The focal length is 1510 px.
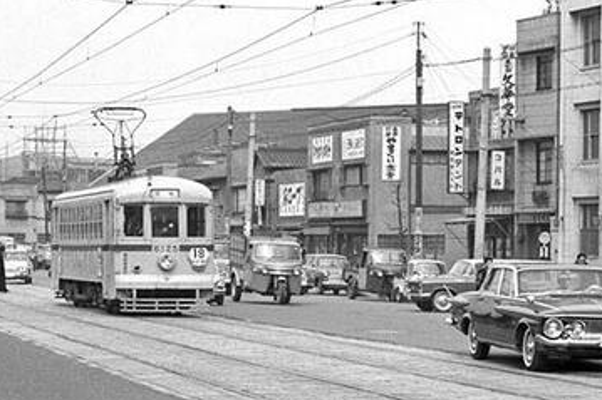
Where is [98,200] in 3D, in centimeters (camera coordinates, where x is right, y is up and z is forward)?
(-539, 0, 4003)

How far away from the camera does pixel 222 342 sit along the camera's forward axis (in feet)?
92.2

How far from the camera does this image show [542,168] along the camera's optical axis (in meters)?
60.7

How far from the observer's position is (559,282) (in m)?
23.1

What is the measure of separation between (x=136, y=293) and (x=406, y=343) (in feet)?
38.3

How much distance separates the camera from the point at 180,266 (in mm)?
38600

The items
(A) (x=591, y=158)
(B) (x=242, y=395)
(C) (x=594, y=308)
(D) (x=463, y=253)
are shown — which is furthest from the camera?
(D) (x=463, y=253)

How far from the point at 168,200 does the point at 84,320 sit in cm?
417

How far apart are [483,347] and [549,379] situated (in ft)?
11.0

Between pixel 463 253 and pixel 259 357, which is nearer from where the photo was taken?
pixel 259 357

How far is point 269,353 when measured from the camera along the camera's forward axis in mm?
25113

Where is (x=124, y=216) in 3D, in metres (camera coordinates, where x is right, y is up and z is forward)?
(-4.47, -0.43, 38.26)

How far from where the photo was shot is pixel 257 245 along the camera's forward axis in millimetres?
49060

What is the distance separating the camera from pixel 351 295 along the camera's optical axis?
58.7 m

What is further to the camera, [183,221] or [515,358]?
[183,221]

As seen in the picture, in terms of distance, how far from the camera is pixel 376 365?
22.9 m

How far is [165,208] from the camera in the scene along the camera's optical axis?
38.3 m

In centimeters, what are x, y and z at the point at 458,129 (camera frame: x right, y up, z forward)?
(665, 299, 6498)

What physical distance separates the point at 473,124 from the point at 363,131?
587cm

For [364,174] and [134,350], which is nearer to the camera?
[134,350]

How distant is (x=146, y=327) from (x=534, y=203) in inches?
1207

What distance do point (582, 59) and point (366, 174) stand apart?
75.8ft

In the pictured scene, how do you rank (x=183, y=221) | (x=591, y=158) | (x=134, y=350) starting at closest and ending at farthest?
(x=134, y=350) < (x=183, y=221) < (x=591, y=158)
